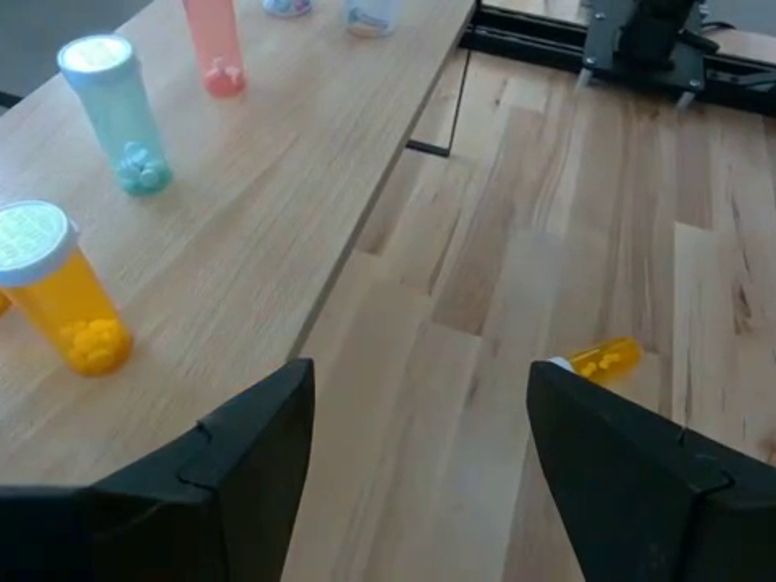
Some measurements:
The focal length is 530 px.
Are my fingertips within 100 mm of the pink bottle at <223, 83>? Reply YES or NO.
NO.

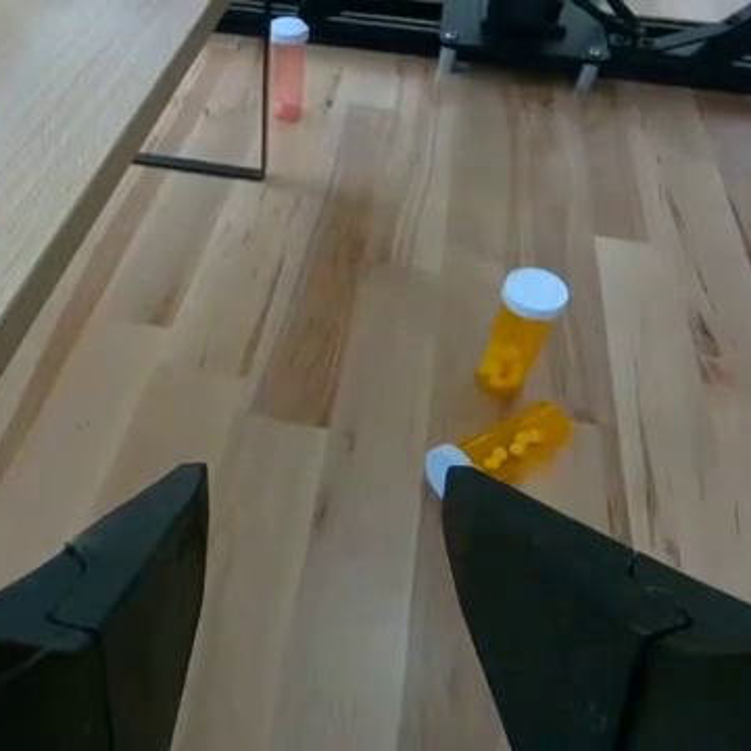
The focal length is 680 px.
Are my fingertips within 100 mm of the orange bottle at <535, 293>? Reply YES or NO.
NO.

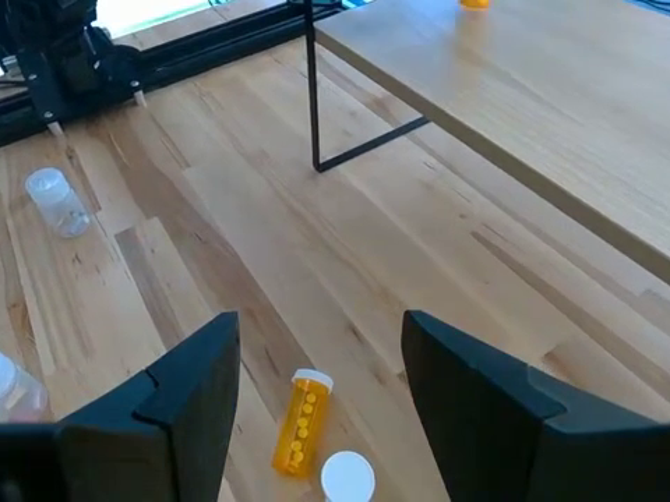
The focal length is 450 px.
Are my fingertips within 100 mm of the white cap at <346, 476>? Reply YES or NO.
NO.

